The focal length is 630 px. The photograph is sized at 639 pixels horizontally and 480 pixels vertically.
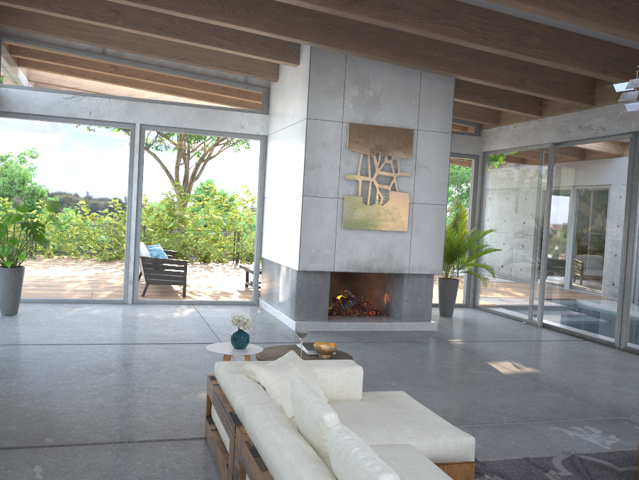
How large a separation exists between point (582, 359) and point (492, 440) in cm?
341

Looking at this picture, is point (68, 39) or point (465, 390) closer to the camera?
point (465, 390)

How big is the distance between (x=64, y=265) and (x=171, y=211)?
1.71 metres

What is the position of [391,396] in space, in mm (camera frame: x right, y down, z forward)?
(478, 1042, 4194)

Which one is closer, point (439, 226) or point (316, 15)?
point (316, 15)

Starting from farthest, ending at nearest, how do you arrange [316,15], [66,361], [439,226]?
1. [439,226]
2. [316,15]
3. [66,361]

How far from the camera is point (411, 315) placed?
8613 mm

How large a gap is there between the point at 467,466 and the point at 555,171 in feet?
22.3

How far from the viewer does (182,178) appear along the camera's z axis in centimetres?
953

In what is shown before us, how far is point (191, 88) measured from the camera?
949 centimetres

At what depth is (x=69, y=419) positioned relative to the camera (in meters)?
4.27

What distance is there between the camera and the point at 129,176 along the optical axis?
30.3 ft

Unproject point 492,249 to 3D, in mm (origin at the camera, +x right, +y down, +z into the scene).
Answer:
(2658, 152, 9703)

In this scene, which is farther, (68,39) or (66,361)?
(68,39)

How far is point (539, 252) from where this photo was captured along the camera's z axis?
31.3 feet

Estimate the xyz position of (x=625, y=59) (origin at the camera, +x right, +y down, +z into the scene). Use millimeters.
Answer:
(3429, -2020, 7119)

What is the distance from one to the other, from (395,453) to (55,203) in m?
7.01

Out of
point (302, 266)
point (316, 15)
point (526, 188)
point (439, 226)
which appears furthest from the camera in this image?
point (526, 188)

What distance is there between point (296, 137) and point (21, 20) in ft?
12.9

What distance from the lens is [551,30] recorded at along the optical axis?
6797 mm

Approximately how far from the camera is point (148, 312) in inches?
343

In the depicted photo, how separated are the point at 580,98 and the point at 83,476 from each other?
7.57 metres

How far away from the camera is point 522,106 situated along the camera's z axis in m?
9.36
